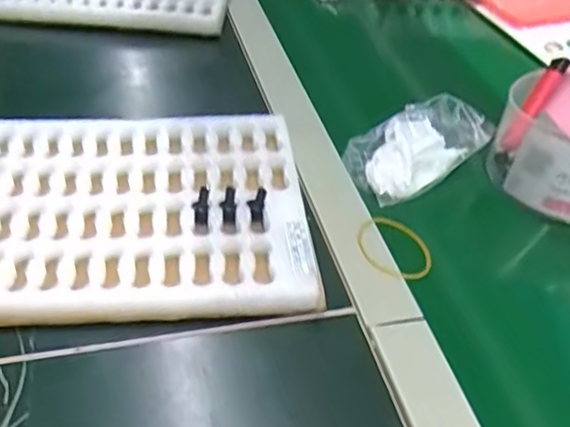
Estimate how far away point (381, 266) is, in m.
0.433
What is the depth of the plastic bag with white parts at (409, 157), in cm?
50.1
